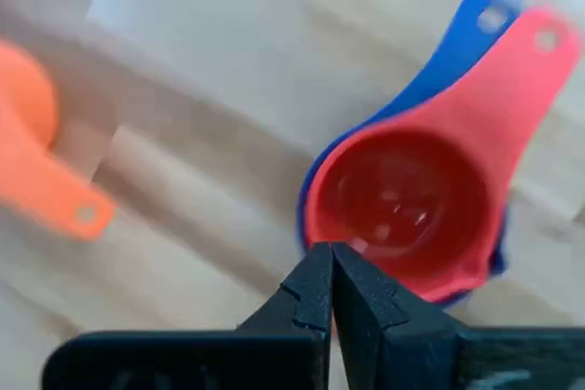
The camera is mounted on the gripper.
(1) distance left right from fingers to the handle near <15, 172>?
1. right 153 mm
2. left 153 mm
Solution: 2
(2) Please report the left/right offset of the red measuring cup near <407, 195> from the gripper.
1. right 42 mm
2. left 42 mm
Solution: 1
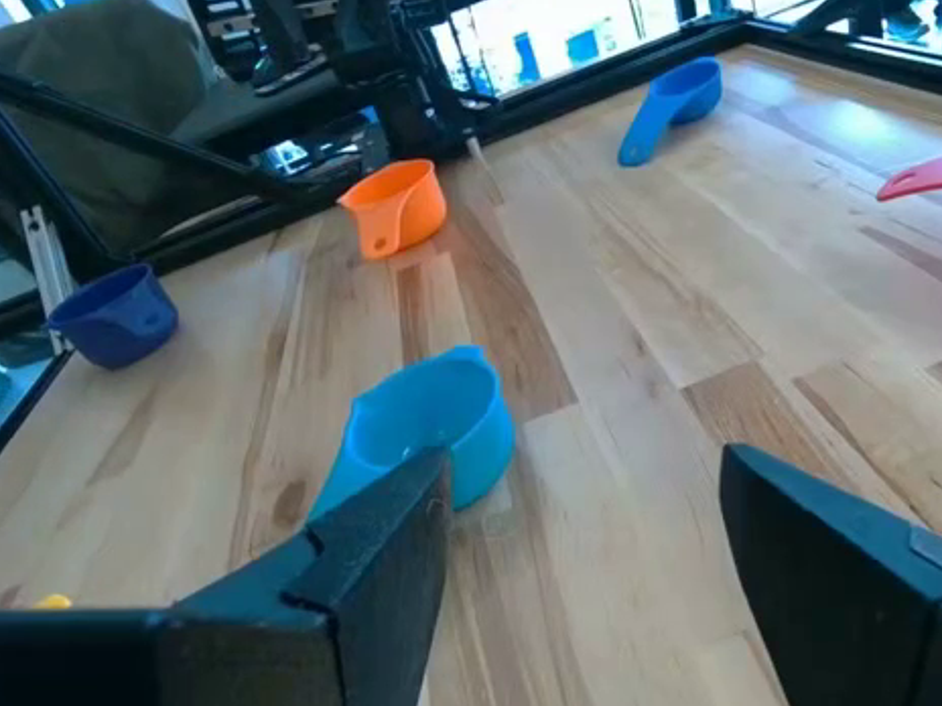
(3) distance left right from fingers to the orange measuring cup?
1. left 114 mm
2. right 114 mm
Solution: 1
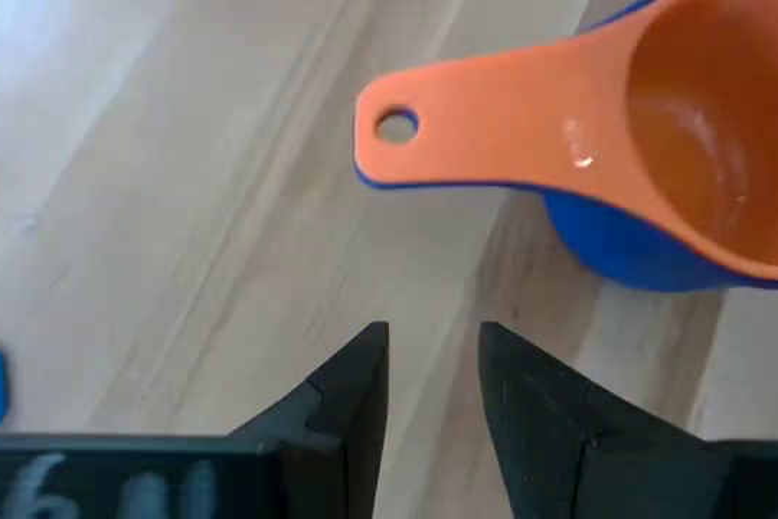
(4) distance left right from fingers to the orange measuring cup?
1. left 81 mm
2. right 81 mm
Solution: 2
